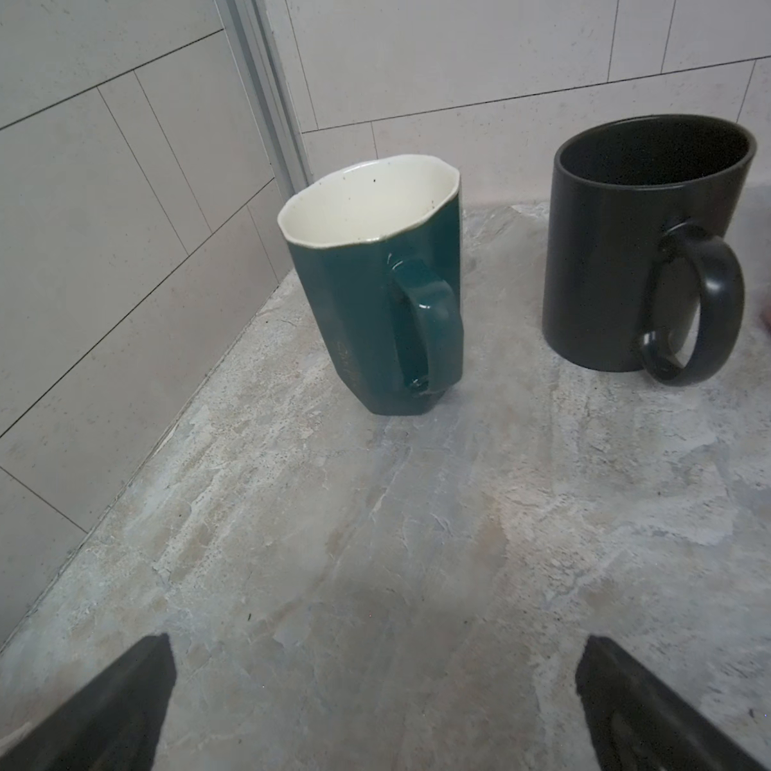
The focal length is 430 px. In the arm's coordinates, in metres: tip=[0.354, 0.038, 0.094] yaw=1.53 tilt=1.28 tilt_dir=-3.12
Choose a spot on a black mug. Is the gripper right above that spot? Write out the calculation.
Black mug: at (640, 248)
Going straight down, the gripper lands at: (423, 750)
Gap right in the image: about 0.124 m
Gap up in the image: about 0.153 m
Image right, in the arm's axes = (cos(yaw), sin(yaw)) = (cos(1.53), sin(1.53)) = (0.041, 0.999)
Image up, in the arm's axes = (-sin(yaw), cos(yaw)) = (-0.999, 0.041)
Move = gap right * image right + gap up * image up = 0.124 * (0.041, 0.999) + 0.153 * (-0.999, 0.041) = (-0.148, 0.130) m
Goal = tip + move = (0.354, 0.038) + (-0.148, 0.130) = (0.206, 0.168) m
Length of the move = sqrt((-0.148)^2 + 0.130^2) = 0.197 m
Lined up (within 0.02 m)? 0.197 >= 0.02, so no
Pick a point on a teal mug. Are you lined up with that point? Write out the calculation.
Teal mug: at (378, 281)
Going straight down, the gripper lands at: (423, 750)
Gap right in the image: about 0.007 m (measured parallel to the ground, though from here the point appears left of the landing spot)
Gap up in the image: about 0.131 m
Image right, in the arm's axes = (cos(yaw), sin(yaw)) = (cos(1.53), sin(1.53)) = (0.041, 0.999)
Image up, in the arm's axes = (-sin(yaw), cos(yaw)) = (-0.999, 0.041)
Move = gap right * image right + gap up * image up = 0.007 * (0.041, 0.999) + 0.131 * (-0.999, 0.041) = (-0.131, 0.012) m
Goal = tip + move = (0.354, 0.038) + (-0.131, 0.012) = (0.223, 0.050) m
Length of the move = sqrt((-0.131)^2 + 0.012^2) = 0.132 m
Lined up (within 0.02 m)? 0.132 >= 0.02, so no
